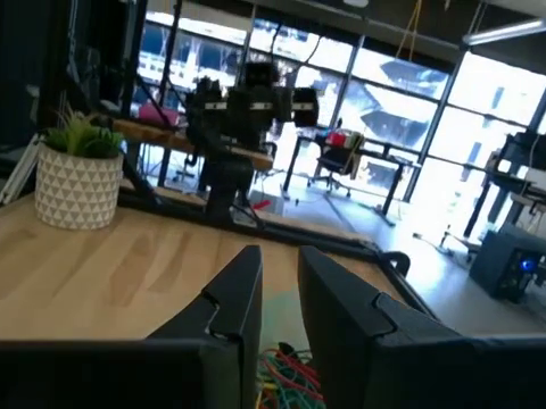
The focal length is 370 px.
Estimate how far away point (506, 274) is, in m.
3.013
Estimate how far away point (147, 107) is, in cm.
202.1
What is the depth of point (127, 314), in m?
0.441
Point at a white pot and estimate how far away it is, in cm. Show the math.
Position in the image: (79, 181)
Edges: (70, 229), (81, 158)
Size in the image = √((81 − 70)² + (229 − 158)²) = 72 px
True size ≈ 11.8 cm
Depth = focal length × true size / size in the image = 370 × 11.8 / 72 = 60.6 cm
